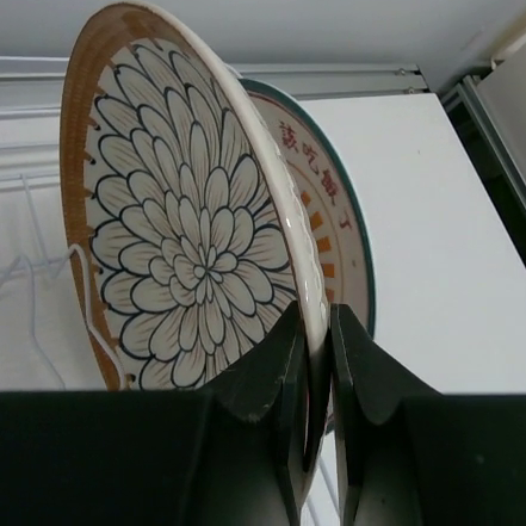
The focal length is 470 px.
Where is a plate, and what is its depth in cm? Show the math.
Pixel: (327, 192)
Endpoints: (278, 89), (374, 326)
Size in pixels = √((374 − 278)² + (326 − 89)²) = 256 px
Physical size ≈ 11.6 cm
Depth = focal length × physical size / size in pixels = 470 × 11.6 / 256 = 21.3 cm
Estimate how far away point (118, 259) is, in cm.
23.9
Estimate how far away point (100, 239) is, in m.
0.240
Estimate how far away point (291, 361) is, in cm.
9.6
